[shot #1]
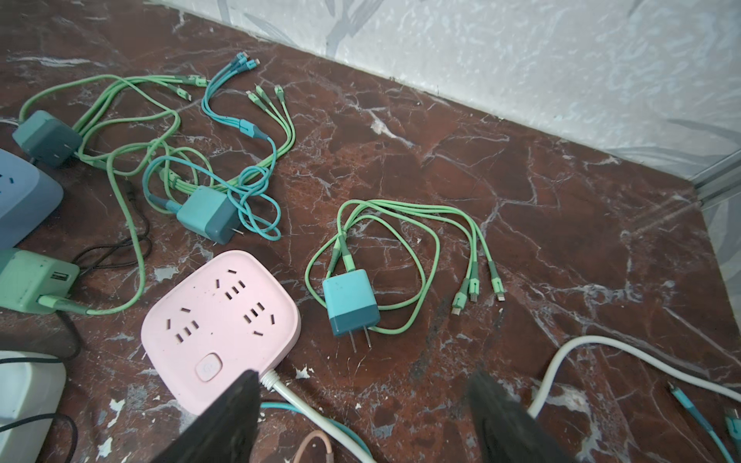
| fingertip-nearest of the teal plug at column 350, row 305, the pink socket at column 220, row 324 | the teal plug |
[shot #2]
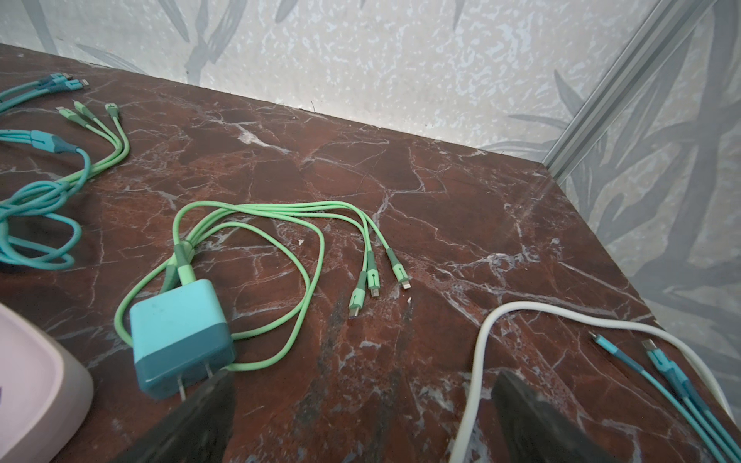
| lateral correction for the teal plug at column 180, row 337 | 9 centimeters left |
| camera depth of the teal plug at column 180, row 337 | 13 centimeters |
